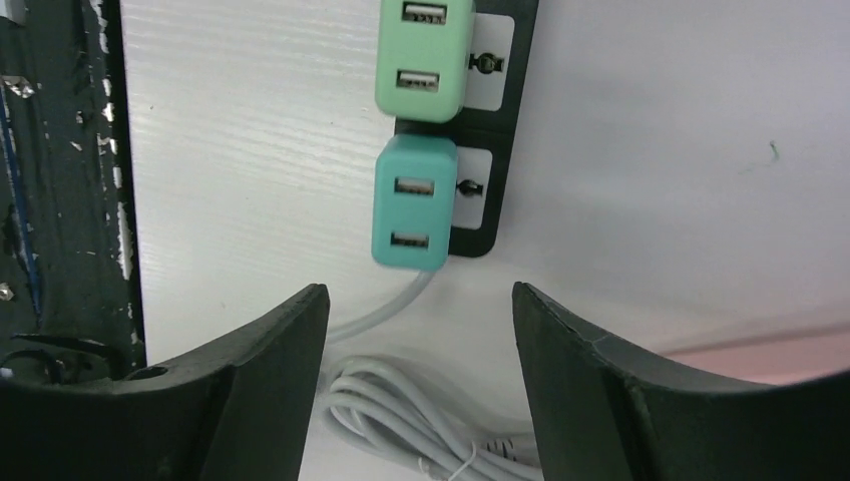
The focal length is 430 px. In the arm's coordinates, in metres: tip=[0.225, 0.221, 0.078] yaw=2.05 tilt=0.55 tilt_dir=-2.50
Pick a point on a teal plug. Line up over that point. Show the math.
Teal plug: at (409, 200)
Spot straight below the gripper: (434, 226)
Error right in the image ≈ -0.002 m
Error up in the image ≈ 0.033 m
Image right, in the arm's axes = (cos(yaw), sin(yaw)) = (cos(2.05), sin(2.05)) = (-0.461, 0.887)
Image up, in the arm's axes = (-sin(yaw), cos(yaw)) = (-0.887, -0.461)
Move = error right * image right + error up * image up = -0.002 * (-0.461, 0.887) + 0.033 * (-0.887, -0.461) = (-0.028, -0.017) m
Goal = tip + move = (0.225, 0.221) + (-0.028, -0.017) = (0.197, 0.204) m
Length of the move = sqrt((-0.028)^2 + (-0.017)^2) = 0.033 m
Lined up to begin with (within 0.02 m)? 0.033 >= 0.02, so no
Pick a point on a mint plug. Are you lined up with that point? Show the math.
Mint plug: at (421, 60)
Spot straight below the gripper: (434, 226)
Error right in the image ≈ 0.002 m
Error up in the image ≈ 0.073 m
Image right, in the arm's axes = (cos(yaw), sin(yaw)) = (cos(2.05), sin(2.05)) = (-0.461, 0.887)
Image up, in the arm's axes = (-sin(yaw), cos(yaw)) = (-0.887, -0.461)
Move = error right * image right + error up * image up = 0.002 * (-0.461, 0.887) + 0.073 * (-0.887, -0.461) = (-0.066, -0.032) m
Goal = tip + move = (0.225, 0.221) + (-0.066, -0.032) = (0.159, 0.189) m
Length of the move = sqrt((-0.066)^2 + (-0.032)^2) = 0.073 m
Lined up (within 0.02 m)? 0.073 >= 0.02, so no
